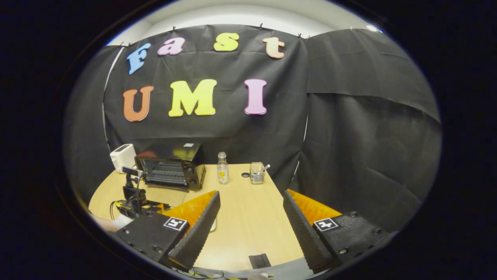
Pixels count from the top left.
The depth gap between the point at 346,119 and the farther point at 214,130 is 0.291 meters.
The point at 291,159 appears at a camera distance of 1.081 meters.
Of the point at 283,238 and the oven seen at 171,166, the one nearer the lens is the point at 283,238.
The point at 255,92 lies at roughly 0.888 meters from the camera.
